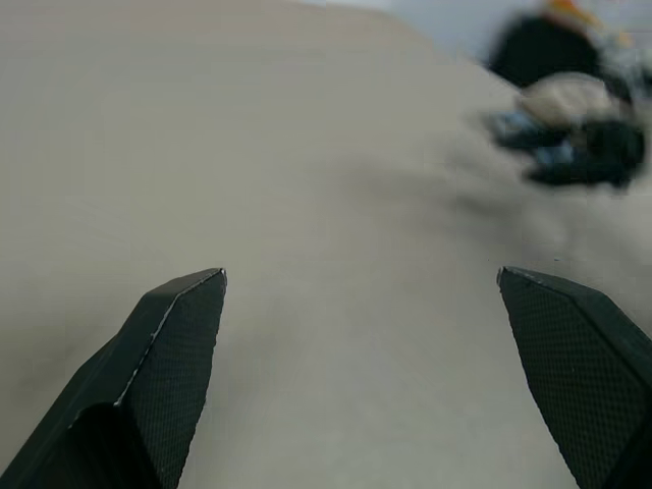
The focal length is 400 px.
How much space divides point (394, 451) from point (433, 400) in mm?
42

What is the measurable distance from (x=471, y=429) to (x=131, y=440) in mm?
213

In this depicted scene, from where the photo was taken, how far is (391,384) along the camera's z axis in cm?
23.0

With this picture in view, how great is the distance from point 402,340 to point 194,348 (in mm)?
191

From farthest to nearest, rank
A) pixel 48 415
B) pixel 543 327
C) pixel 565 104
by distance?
pixel 565 104
pixel 543 327
pixel 48 415

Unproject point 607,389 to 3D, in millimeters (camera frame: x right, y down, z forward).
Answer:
(45, 23, 63)

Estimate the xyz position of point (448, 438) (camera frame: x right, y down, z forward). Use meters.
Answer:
(0.067, 0.104, 0.217)

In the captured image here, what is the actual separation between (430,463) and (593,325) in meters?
0.168

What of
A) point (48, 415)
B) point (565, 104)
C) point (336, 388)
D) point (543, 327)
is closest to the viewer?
point (48, 415)

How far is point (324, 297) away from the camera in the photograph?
25.7cm

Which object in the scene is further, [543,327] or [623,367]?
[543,327]

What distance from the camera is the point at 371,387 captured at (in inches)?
8.82

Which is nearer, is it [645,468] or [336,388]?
[645,468]

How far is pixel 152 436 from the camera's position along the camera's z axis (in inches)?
2.46

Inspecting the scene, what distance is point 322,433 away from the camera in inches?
7.70

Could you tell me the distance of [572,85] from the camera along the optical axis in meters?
0.575

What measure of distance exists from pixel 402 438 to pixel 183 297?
17.5 cm

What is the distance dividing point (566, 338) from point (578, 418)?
1.4cm

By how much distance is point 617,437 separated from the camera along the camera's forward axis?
61 mm

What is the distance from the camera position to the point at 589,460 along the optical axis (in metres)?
0.067

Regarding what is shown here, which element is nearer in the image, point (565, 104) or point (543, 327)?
point (543, 327)

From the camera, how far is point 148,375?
6.2 centimetres

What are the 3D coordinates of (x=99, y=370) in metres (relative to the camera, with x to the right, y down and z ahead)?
(-0.034, 0.019, 0.060)
